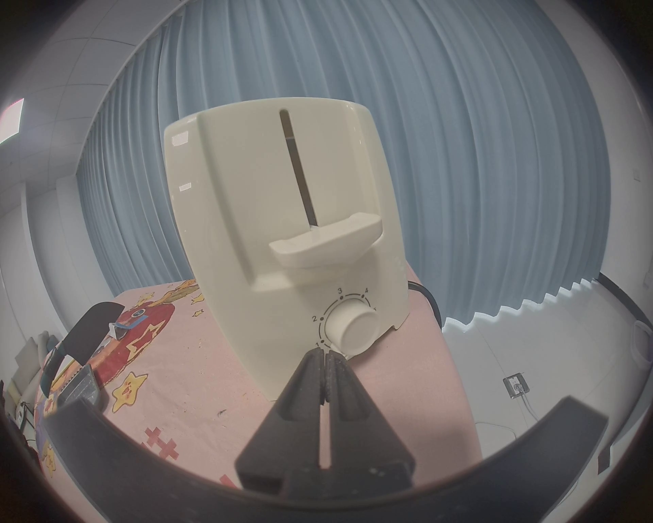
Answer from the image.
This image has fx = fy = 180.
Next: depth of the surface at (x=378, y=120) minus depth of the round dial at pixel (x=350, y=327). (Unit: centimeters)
50.8 centimetres farther.
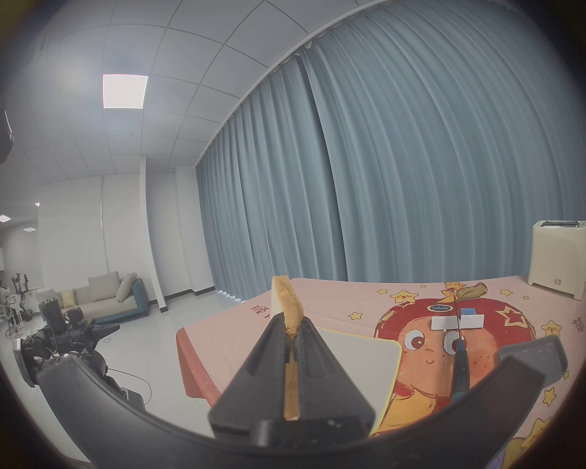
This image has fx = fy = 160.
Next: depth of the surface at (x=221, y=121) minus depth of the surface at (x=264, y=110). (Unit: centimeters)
56.9 centimetres farther.
